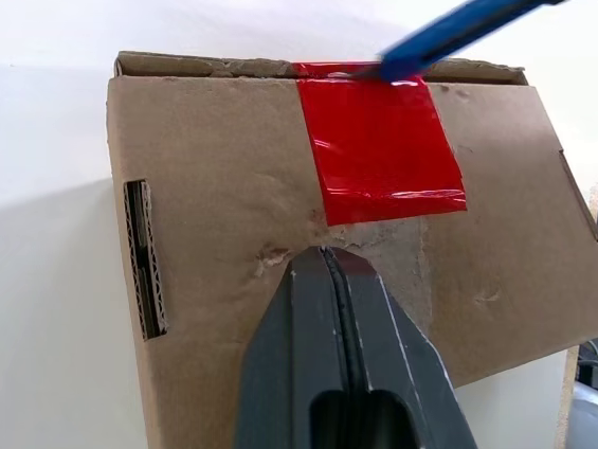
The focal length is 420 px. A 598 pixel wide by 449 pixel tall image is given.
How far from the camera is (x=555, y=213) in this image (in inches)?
5.48

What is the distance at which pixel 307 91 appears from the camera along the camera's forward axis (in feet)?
0.402

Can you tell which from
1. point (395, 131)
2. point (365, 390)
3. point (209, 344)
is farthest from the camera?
point (395, 131)

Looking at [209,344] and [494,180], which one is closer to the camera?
[209,344]

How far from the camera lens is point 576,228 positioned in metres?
0.140

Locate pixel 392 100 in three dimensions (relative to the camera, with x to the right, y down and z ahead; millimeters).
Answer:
(30, -40, 133)

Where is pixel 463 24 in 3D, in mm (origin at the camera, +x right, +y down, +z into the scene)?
(46, -56, 116)

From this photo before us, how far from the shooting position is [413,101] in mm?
135

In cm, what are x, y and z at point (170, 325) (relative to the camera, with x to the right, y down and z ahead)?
(-2.7, 2.1, 8.7)

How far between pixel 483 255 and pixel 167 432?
0.314 ft

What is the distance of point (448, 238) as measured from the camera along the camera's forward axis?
121 millimetres

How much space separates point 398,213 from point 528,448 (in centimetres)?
12.8

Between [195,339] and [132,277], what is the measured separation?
0.019m

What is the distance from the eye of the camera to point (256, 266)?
0.099 metres

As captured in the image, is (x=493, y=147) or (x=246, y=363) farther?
(x=493, y=147)

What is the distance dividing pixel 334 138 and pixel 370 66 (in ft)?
0.109

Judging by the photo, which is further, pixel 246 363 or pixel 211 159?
pixel 211 159

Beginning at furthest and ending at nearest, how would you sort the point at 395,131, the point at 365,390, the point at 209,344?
the point at 395,131
the point at 209,344
the point at 365,390

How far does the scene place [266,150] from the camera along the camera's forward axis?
110 mm

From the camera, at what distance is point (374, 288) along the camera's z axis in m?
0.073

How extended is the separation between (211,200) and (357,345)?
2.11 inches

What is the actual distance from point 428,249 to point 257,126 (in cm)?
5.8

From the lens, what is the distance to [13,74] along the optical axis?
153 millimetres
